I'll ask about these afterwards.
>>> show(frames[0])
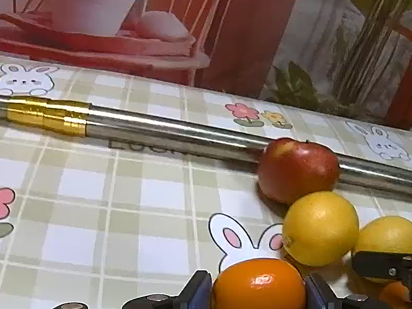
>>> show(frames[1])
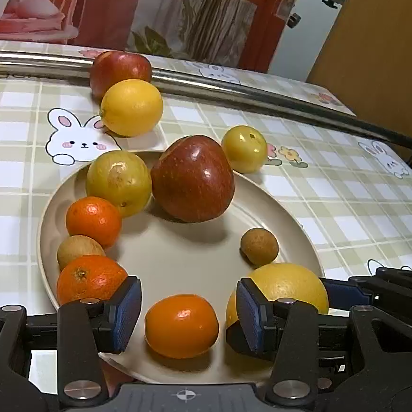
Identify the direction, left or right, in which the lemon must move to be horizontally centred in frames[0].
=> left
